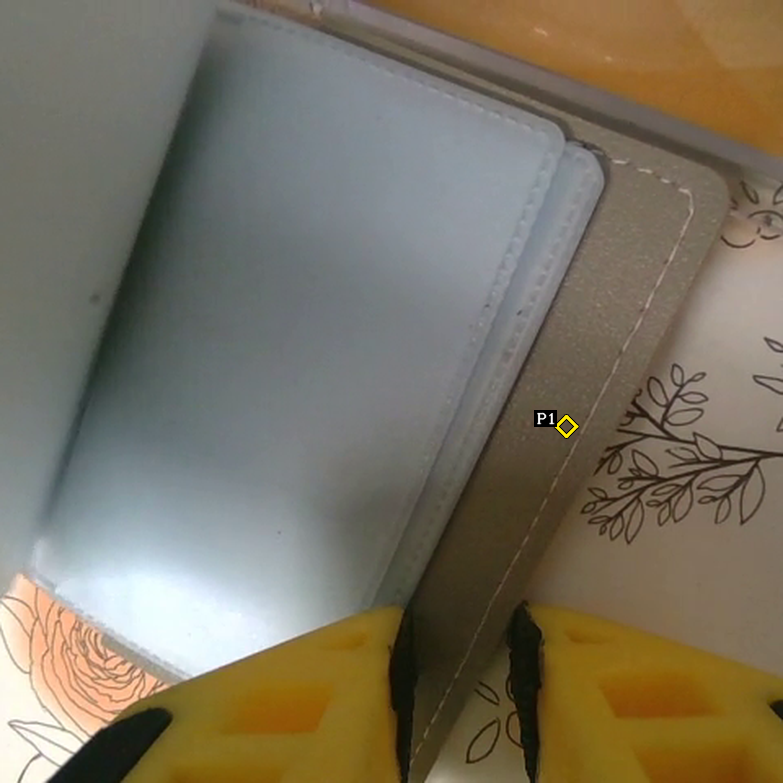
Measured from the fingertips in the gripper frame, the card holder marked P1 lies 0.013 m right, 0.033 m up and 0.003 m forward.
